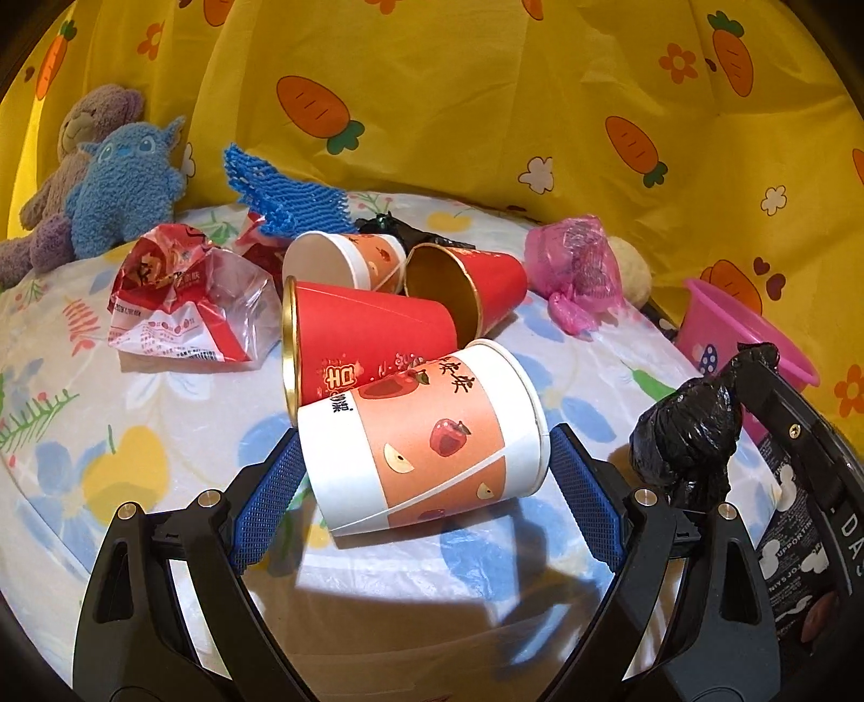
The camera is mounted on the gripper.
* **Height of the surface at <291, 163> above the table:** 7.0 cm
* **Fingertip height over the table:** 3.4 cm
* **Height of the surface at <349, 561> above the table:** 0.0 cm
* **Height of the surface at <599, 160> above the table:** 16.6 cm
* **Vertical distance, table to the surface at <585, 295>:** 2.6 cm
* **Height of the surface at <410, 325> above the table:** 5.1 cm
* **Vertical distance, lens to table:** 14.1 cm
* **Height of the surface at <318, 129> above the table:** 12.4 cm
